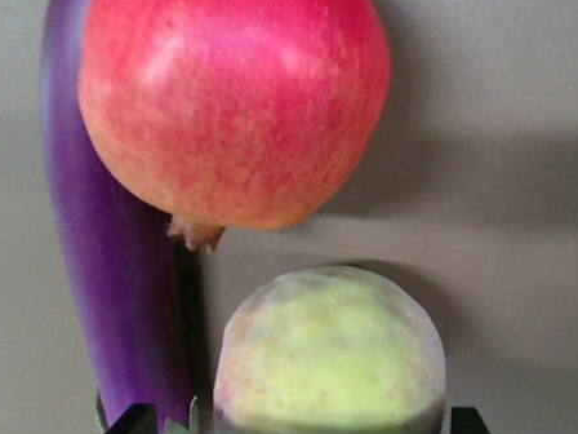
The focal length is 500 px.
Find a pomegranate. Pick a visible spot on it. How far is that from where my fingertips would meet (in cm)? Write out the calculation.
Where the fingertips would meet: at (308, 417), depth ≈ 16.4 cm
Pomegranate: at (236, 66), depth ≈ 9.8 cm
Forward = object depth - fingertip depth = 9.8 - 16.4 = -6.6 cm
Right of the fingertips ≈ -1.0 cm
Down from the fingertips ≈ -9.3 cm
Distance = √(forward² + right² + down²) = √((-6.6)² + (-1.0)² + (-9.3)²) = 11.4 cm
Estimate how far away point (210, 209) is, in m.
0.12
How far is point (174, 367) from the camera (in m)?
0.20
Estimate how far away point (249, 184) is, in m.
0.11
